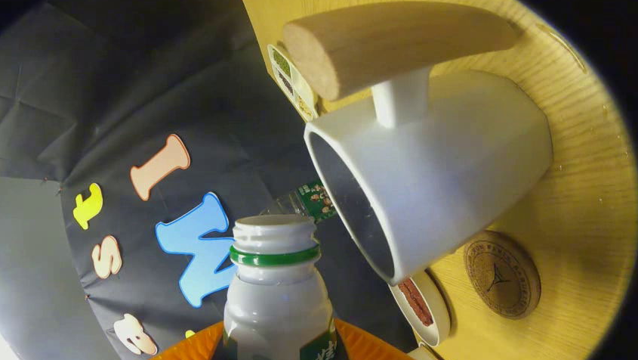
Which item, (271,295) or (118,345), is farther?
(118,345)

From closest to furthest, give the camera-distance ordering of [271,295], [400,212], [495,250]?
[400,212] < [271,295] < [495,250]

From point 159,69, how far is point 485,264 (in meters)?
1.073

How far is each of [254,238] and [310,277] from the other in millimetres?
31

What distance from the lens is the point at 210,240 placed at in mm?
738

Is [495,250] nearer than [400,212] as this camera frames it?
No

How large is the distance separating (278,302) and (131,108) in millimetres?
1099

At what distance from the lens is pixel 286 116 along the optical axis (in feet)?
2.762

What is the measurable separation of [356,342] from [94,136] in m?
1.232

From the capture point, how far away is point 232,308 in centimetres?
8.7

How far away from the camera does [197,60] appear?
0.780 meters

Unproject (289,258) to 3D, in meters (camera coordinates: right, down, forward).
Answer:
(-0.011, 0.034, 0.090)

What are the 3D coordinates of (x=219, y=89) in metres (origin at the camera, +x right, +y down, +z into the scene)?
(-0.382, -0.441, 0.896)

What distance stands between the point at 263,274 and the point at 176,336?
0.949 meters

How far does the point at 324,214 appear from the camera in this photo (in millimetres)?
318

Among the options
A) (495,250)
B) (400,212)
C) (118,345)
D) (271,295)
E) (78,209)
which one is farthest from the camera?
(78,209)

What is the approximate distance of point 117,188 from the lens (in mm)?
817

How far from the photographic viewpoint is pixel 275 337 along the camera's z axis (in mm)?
78

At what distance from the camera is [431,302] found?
0.773ft

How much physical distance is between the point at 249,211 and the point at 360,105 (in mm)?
732

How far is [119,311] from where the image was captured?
25.95 inches

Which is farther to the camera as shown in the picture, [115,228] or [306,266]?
[115,228]

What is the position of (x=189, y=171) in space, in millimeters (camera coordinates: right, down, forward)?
(-460, -52, 812)
